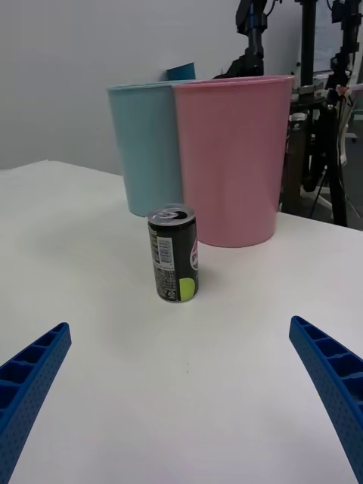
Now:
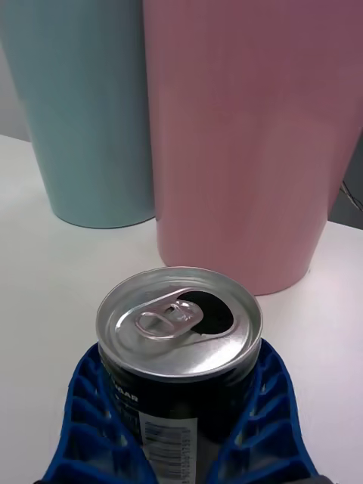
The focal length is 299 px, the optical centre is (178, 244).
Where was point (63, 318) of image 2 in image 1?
[133, 252]
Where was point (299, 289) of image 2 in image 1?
[260, 246]
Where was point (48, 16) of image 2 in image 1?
[137, 114]
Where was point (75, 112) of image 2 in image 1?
[146, 154]
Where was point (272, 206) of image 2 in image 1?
[232, 195]
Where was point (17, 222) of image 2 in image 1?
[110, 214]
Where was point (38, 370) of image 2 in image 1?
[121, 267]
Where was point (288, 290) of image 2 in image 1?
[253, 247]
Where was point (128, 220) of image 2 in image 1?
hidden
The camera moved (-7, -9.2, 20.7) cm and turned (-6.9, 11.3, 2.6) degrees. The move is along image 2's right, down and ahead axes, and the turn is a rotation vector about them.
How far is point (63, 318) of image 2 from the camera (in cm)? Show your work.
Match in image 1: (133, 252)
Lens distortion: small
Corrected for the turn = (133, 252) rotated by (6.9, -11.3, -2.6) degrees = (69, 219)
Shift in y = 219 - 318 = -99 px
Pixels from centre = 219 - 244 = -25 px
Depth = (focal length × move down - pixels from centre × move ahead) / shift = (299 × (-9.2) - (-25) × 20.7) / (-99) = (-2750.8 - (-517.5)) / (-99) = -2233.3 / (-99) = 22.6 cm
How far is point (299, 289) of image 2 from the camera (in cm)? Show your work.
Match in image 1: (260, 246)
Lens distortion: small
Corrected for the turn = (260, 246) rotated by (6.9, -11.3, -2.6) degrees = (199, 208)
Shift in x = 199 - 299 = -100 px
Pixels from centre = 199 - 178 = 21 px
Depth = (focal length × move right - pixels from centre × move ahead) / shift = (299 × (-7) - 21 × 20.7) / (-100) = (-2093 - 434.7) / (-100) = -2527.7 / (-100) = 25.3 cm
